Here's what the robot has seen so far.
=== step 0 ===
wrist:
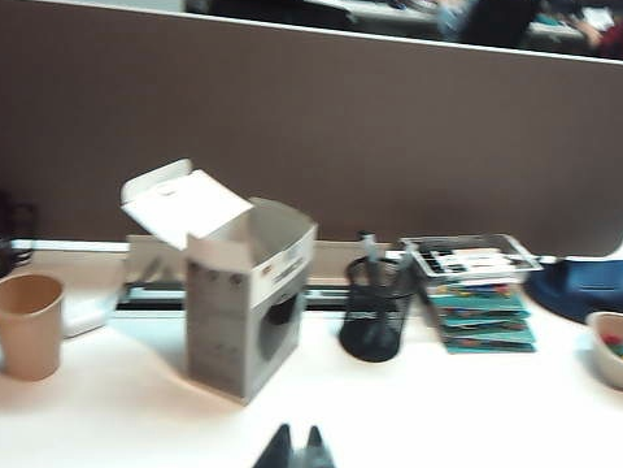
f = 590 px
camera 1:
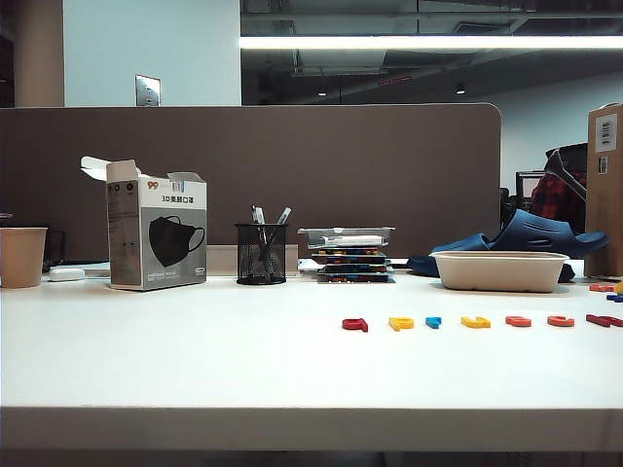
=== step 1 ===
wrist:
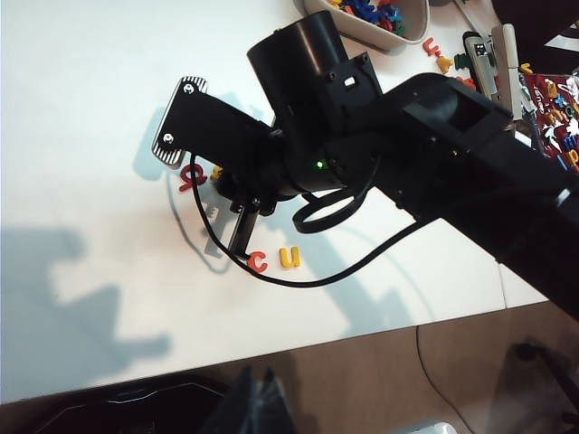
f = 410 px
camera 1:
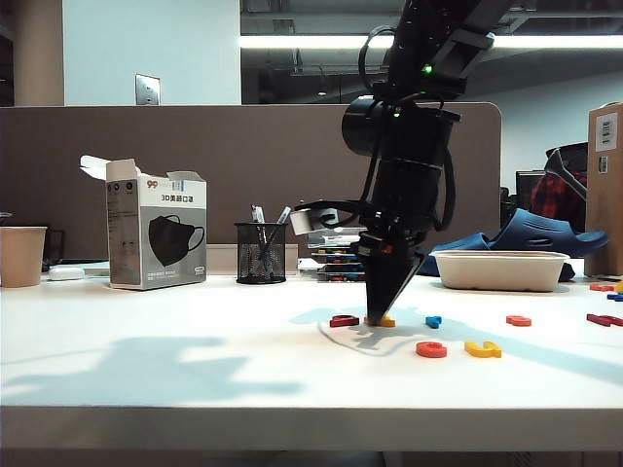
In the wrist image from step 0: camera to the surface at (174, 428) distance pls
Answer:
61.5 centimetres.
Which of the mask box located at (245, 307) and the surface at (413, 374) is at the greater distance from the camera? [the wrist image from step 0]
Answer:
The surface at (413, 374).
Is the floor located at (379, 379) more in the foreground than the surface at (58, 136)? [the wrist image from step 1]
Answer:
No.
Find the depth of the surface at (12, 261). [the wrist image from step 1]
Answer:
35.8 centimetres.
